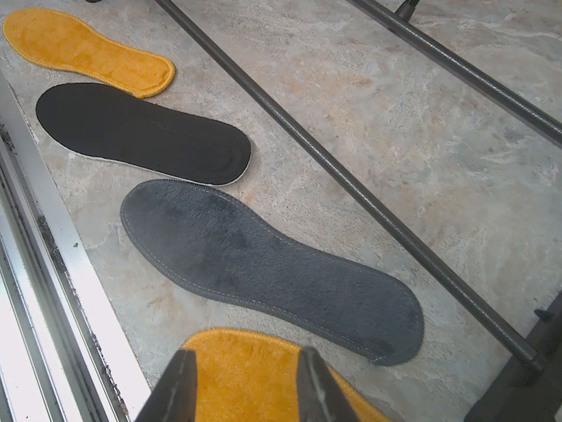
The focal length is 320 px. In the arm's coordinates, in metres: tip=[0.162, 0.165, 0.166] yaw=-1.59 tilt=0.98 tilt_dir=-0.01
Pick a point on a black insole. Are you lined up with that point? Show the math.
Black insole: at (93, 117)
Spot straight below the gripper: (248, 370)
Offset right in the image ~ -0.162 m
Offset up in the image ~ 0.214 m
Image right, in the arm's axes = (cos(yaw), sin(yaw)) = (cos(-1.59), sin(-1.59)) = (-0.019, -1.000)
Image up, in the arm's axes = (-sin(yaw), cos(yaw)) = (1.000, -0.019)
Move = offset right * image right + offset up * image up = -0.162 * (-0.019, -1.000) + 0.214 * (1.000, -0.019) = (0.217, 0.158) m
Goal = tip + move = (0.162, 0.165) + (0.217, 0.158) = (0.379, 0.323) m
Length of the move = sqrt(0.217**2 + 0.158**2) = 0.268 m
Lined up (within 0.02 m)? 0.268 >= 0.02, so no
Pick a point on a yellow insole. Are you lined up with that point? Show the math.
Yellow insole: at (54, 39)
Spot straight below the gripper: (248, 370)
Offset right in the image ~ -0.237 m
Offset up in the image ~ 0.329 m
Image right, in the arm's axes = (cos(yaw), sin(yaw)) = (cos(-1.59), sin(-1.59)) = (-0.019, -1.000)
Image up, in the arm's axes = (-sin(yaw), cos(yaw)) = (1.000, -0.019)
Move = offset right * image right + offset up * image up = -0.237 * (-0.019, -1.000) + 0.329 * (1.000, -0.019) = (0.334, 0.231) m
Goal = tip + move = (0.162, 0.165) + (0.334, 0.231) = (0.496, 0.396) m
Length of the move = sqrt(0.334**2 + 0.231**2) = 0.406 m
Lined up (within 0.02 m)? 0.406 >= 0.02, so no
